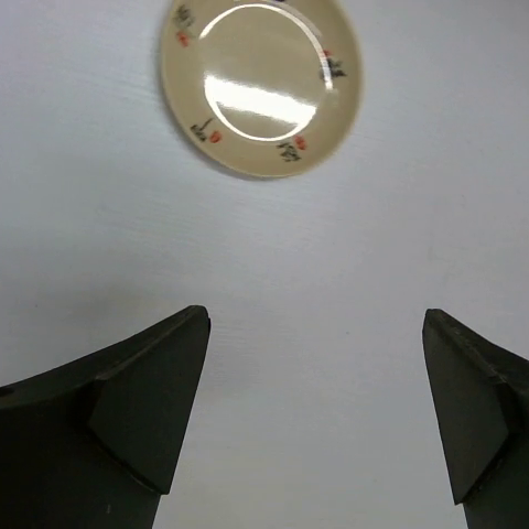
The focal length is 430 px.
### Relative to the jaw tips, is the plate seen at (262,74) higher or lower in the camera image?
Higher

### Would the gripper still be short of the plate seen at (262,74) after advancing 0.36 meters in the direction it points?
No

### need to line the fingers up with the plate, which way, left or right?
Left

